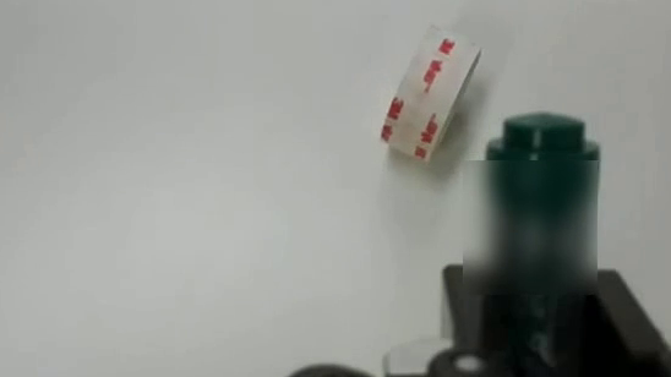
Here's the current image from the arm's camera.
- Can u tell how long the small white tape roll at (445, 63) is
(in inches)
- 1.7 in
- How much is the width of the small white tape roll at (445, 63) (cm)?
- 1.9 cm
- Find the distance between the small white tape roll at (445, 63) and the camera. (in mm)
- 292 mm
